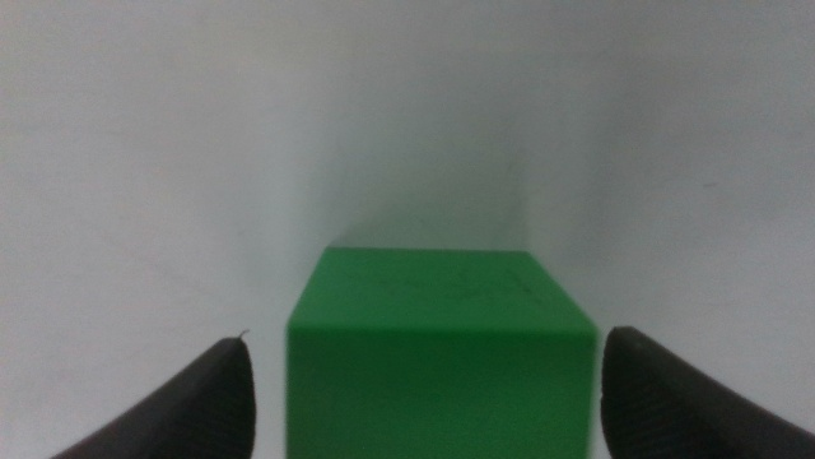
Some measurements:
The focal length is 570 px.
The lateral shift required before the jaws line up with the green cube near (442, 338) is 0.1 cm right.
